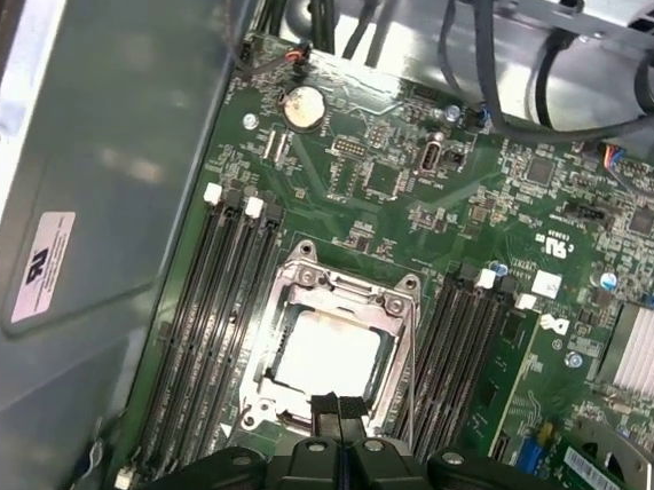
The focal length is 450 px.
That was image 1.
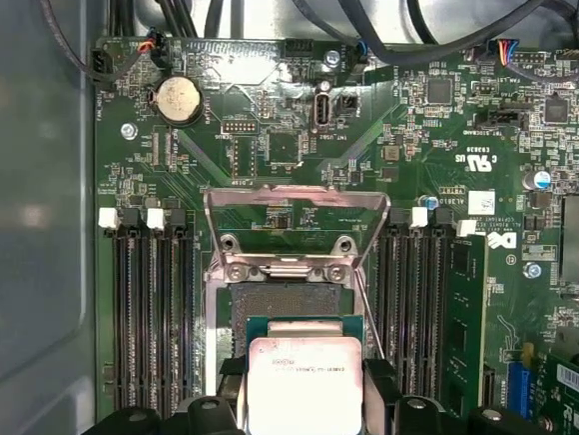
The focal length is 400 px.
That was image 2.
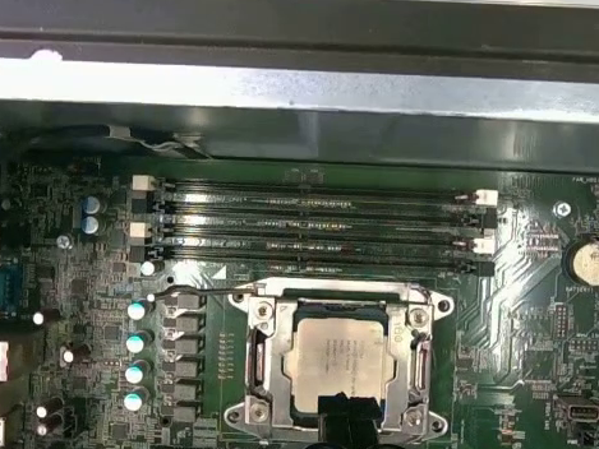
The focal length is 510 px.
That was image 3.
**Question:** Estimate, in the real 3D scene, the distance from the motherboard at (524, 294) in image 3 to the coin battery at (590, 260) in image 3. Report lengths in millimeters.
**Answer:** Around 33 mm

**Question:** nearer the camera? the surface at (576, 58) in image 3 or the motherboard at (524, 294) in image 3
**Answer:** The surface at (576, 58) in image 3

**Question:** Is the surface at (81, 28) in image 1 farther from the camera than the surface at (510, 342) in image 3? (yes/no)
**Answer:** No

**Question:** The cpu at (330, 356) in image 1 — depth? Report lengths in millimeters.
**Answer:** Around 229 mm

